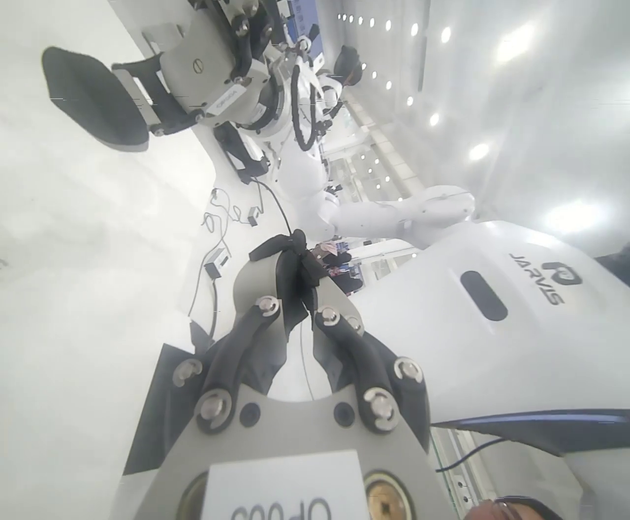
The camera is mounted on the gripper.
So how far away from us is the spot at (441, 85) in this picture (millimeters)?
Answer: about 4404mm
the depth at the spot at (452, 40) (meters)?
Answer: about 3.877m
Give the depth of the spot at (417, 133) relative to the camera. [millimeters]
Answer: about 5422mm
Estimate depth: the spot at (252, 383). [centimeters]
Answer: about 7.5cm
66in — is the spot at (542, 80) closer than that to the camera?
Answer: no
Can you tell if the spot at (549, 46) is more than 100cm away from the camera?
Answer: yes
